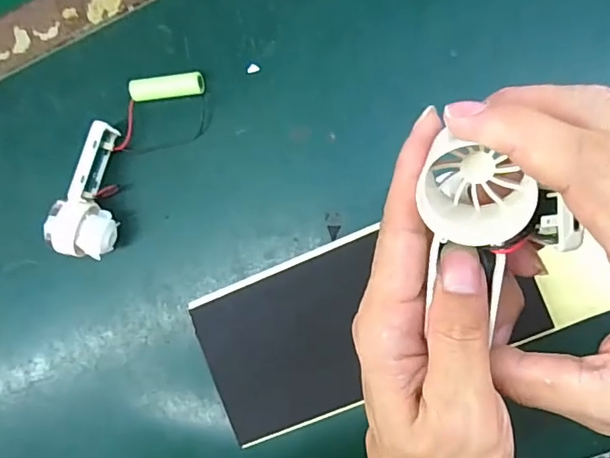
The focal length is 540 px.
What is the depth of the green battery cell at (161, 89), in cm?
37.1
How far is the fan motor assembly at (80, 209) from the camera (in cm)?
37.2
